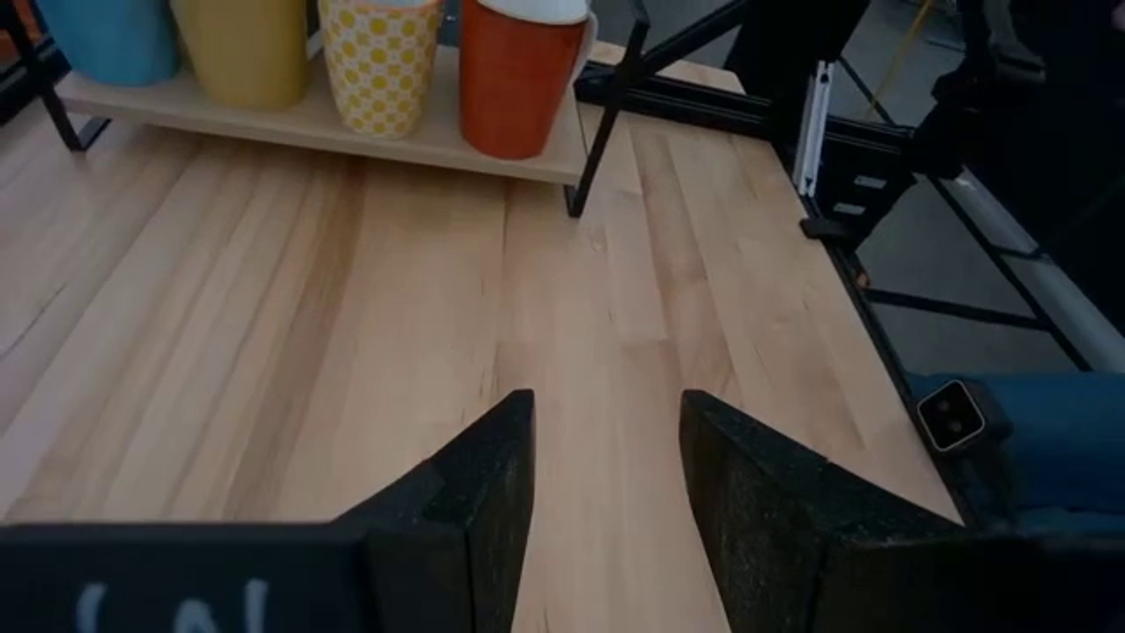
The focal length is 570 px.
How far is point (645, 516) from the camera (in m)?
0.347
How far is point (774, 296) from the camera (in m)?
0.517
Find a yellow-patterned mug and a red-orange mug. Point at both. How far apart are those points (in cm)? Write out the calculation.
Yellow-patterned mug: at (380, 64), depth ≈ 40.6 cm
Red-orange mug: at (519, 71), depth ≈ 41.1 cm
Difference across the image ≈ 9.9 cm
Depth difference = 41.1 − 40.6 = 0.5 cm
Straight-line distance = √(difference across the image² + depth difference²) = √(9.9² + 0.5²) = 9.9 cm
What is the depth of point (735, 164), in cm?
66.2
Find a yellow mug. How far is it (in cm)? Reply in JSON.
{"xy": [246, 43], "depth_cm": 40.6}
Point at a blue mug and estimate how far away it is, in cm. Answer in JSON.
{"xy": [113, 36], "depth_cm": 40.1}
